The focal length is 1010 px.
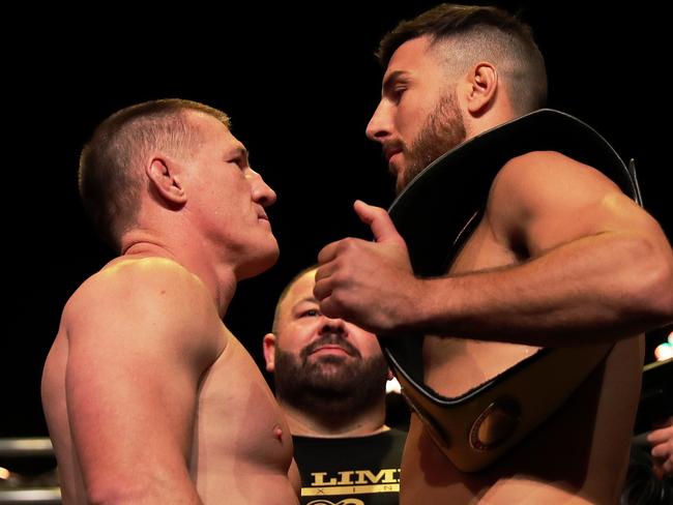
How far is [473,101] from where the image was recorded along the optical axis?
1707 millimetres

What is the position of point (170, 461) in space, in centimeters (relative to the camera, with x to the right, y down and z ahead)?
(-20, 25, 121)

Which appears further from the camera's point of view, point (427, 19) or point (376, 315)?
point (427, 19)

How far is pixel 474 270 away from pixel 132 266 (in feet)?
1.54

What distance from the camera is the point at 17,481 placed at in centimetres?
258

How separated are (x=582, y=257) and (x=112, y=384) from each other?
0.58 meters

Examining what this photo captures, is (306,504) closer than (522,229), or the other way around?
(522,229)

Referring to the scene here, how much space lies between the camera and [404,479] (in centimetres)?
152

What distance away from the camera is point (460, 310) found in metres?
1.19

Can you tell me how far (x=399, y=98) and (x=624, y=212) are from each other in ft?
2.21

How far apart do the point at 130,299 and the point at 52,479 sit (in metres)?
1.41

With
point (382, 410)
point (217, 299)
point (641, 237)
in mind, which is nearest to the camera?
point (641, 237)

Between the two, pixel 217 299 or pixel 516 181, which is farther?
pixel 217 299

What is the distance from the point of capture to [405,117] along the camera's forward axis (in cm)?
174

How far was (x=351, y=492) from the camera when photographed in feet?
8.45

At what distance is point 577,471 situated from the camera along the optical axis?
1.31m

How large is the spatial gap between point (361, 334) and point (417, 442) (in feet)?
4.31

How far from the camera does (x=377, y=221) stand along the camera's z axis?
1346mm

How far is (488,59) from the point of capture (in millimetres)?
1786

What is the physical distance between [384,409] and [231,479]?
4.93ft

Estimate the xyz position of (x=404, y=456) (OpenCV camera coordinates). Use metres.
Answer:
(0.11, 0.32, 1.58)

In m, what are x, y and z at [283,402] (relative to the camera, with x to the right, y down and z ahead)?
(-0.15, 0.42, 2.84)

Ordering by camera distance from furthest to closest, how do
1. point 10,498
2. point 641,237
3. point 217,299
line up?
1. point 10,498
2. point 217,299
3. point 641,237
